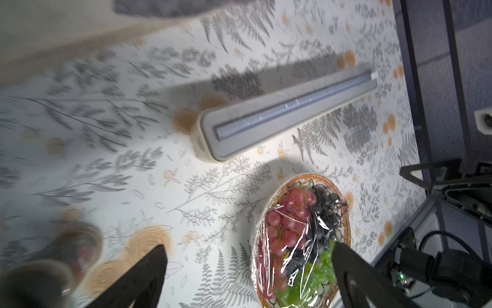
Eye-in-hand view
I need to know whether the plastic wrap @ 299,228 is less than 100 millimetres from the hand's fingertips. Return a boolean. False
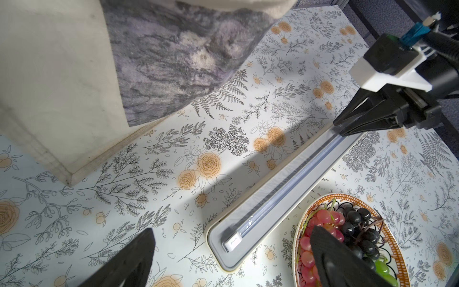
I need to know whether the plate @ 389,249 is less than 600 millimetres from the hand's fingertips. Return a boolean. True
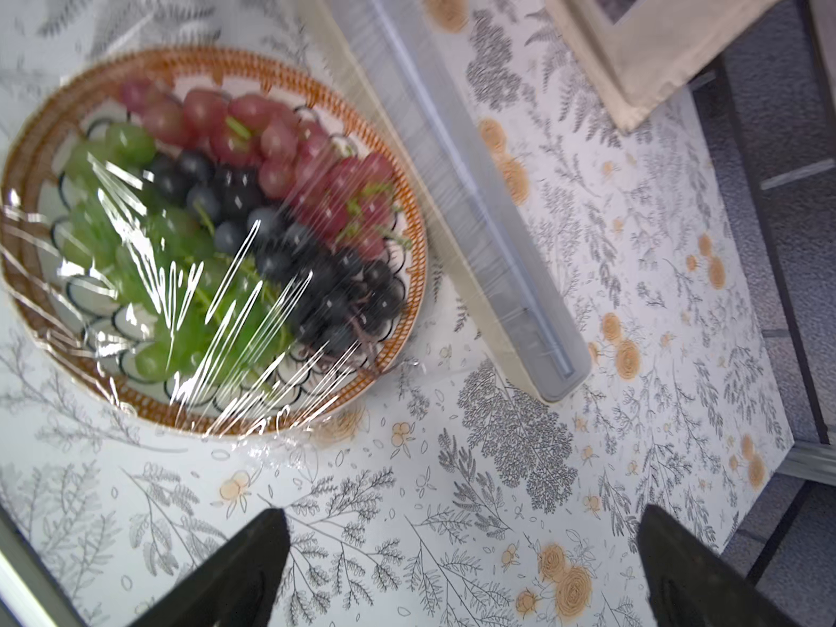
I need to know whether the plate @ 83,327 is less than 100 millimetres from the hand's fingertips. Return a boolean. False
